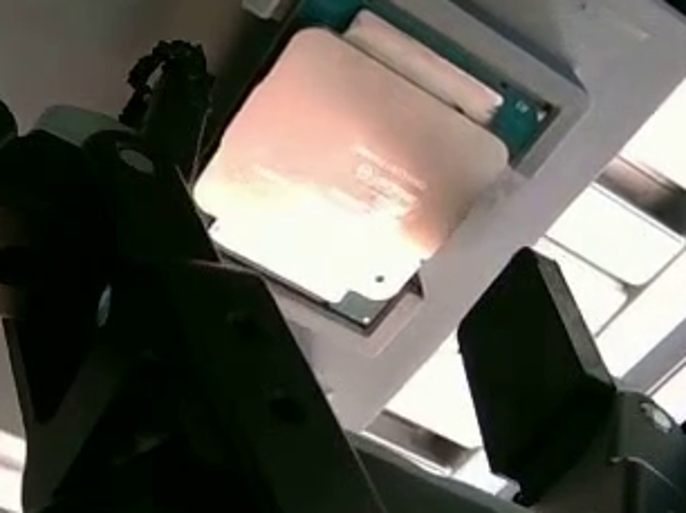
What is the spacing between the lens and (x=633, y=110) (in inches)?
6.37

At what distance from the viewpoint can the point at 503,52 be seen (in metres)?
0.142

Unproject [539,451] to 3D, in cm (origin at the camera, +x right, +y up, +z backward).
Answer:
(2.8, -2.8, -12.8)

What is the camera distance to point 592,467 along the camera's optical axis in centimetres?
11.2

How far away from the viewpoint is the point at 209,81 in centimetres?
13.9

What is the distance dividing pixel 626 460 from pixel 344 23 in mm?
76

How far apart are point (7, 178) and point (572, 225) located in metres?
0.118

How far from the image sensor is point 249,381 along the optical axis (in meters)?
0.083

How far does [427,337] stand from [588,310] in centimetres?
3.7

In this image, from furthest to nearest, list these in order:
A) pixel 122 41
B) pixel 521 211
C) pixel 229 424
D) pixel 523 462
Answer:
pixel 521 211, pixel 122 41, pixel 523 462, pixel 229 424

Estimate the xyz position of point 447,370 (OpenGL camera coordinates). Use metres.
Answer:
(0.023, -0.026, -0.202)

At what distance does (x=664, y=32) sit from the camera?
0.430ft

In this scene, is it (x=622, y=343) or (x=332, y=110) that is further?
(x=622, y=343)

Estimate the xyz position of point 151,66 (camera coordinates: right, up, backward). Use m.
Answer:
(-0.031, 0.030, -0.140)

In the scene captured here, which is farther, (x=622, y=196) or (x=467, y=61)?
(x=622, y=196)

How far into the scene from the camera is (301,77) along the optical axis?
13.9 cm

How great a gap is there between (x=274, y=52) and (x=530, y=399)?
0.216 ft

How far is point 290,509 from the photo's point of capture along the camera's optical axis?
0.233 feet

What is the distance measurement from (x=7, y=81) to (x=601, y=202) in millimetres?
116

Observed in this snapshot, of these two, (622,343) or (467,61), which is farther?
(622,343)

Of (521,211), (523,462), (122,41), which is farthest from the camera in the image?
(521,211)

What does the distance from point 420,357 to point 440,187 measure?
0.053 m

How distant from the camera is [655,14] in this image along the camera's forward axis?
5.06 inches
